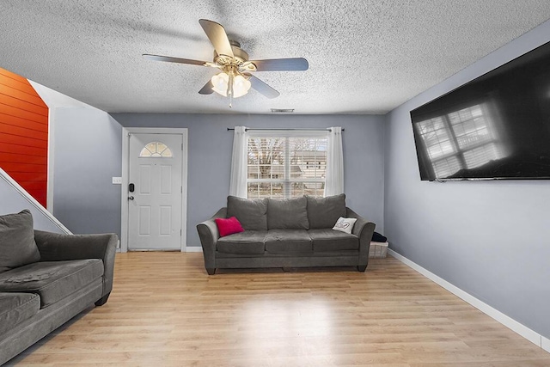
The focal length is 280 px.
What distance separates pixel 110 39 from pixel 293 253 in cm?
302

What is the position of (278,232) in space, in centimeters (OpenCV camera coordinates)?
(4, 72, 407)

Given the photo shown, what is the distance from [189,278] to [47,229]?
2.07m

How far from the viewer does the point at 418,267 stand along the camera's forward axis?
3758mm

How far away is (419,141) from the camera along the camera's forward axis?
3.39 metres

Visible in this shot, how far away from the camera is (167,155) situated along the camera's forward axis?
4855 mm

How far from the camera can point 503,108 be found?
87.8 inches

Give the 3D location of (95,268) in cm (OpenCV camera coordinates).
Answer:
(-164, 78, 254)

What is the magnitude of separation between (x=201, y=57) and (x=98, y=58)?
104 centimetres

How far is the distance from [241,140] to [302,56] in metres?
2.30

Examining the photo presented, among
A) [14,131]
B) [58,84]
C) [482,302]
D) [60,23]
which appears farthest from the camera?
[14,131]

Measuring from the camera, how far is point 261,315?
253cm

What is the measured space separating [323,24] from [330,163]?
2.85 metres

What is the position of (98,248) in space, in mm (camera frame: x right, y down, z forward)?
(-1712, 633, 2691)

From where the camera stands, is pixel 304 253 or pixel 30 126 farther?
pixel 30 126

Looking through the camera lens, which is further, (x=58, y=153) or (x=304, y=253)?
(x=58, y=153)

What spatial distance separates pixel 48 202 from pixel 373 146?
570cm

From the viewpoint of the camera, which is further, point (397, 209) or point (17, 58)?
point (397, 209)

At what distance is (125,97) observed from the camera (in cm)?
396

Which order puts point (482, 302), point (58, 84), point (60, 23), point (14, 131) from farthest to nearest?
point (14, 131)
point (58, 84)
point (482, 302)
point (60, 23)

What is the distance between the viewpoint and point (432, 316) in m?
2.52

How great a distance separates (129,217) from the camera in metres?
4.81

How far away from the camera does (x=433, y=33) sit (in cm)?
223
